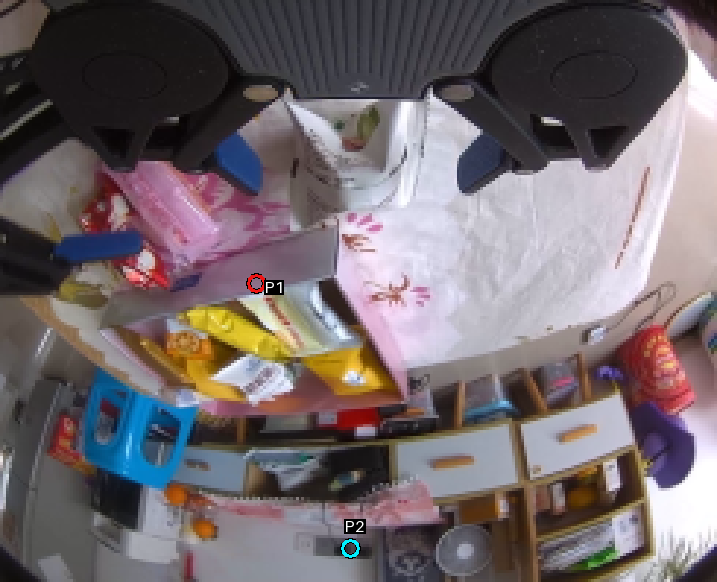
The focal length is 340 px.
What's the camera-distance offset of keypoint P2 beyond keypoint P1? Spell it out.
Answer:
Seventy-two centimetres.
